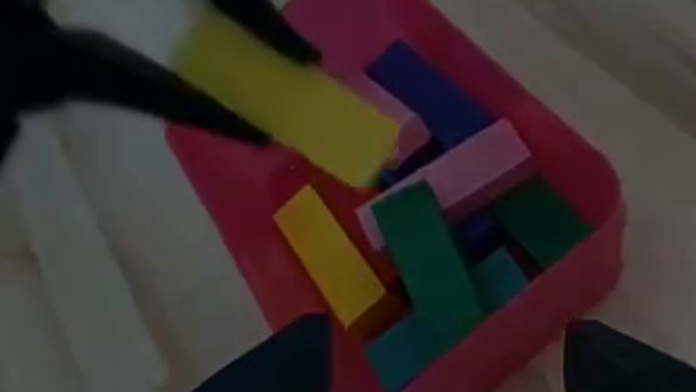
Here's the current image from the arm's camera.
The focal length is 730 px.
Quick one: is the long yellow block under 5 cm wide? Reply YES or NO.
YES.

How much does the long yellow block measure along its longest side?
The maximum extent of the long yellow block is roughly 7 cm.

